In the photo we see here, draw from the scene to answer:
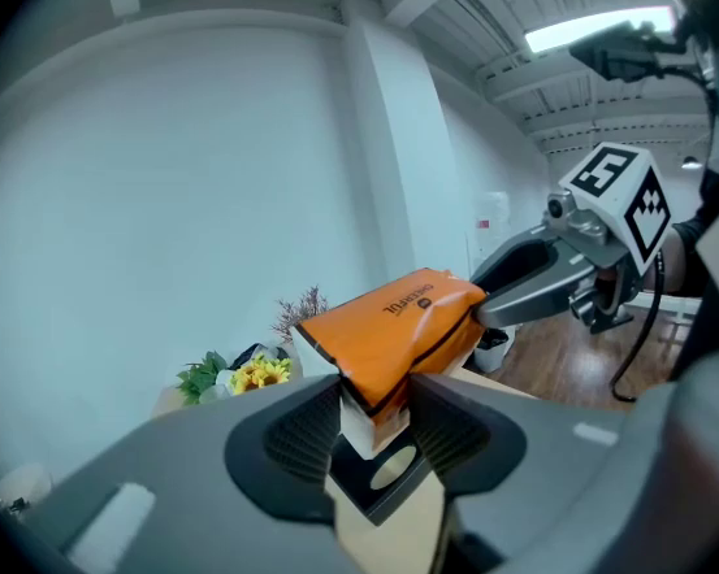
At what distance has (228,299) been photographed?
0.794m

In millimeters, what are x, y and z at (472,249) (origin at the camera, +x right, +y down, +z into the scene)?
(840, -278, 1313)

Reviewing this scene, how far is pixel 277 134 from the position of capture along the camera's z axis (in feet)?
2.506

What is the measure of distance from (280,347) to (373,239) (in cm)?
74.6

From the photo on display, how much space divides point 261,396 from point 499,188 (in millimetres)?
2689

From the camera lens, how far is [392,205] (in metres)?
0.972

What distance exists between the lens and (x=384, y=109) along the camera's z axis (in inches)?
30.48

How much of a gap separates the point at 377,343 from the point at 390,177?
101.0 cm

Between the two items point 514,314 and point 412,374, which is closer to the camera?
point 412,374

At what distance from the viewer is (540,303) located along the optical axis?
111 millimetres

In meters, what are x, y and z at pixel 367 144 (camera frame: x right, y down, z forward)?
(0.032, -0.789, 0.945)

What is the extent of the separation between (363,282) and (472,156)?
65.54 inches

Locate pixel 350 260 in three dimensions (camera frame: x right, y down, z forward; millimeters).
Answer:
(-50, -145, 1057)

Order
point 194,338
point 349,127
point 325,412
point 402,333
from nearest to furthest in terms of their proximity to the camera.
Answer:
point 325,412
point 402,333
point 194,338
point 349,127

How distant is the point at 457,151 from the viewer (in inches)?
54.40

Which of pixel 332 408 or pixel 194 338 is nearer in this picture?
pixel 332 408

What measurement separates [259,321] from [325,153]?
2.935ft

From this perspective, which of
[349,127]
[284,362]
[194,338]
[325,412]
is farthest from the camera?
[349,127]

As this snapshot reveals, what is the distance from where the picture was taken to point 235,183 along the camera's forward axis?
0.731 meters

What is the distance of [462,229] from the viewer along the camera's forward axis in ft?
3.721

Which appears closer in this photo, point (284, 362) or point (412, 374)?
point (412, 374)

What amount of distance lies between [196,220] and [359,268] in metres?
0.816

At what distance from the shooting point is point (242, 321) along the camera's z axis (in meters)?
0.836
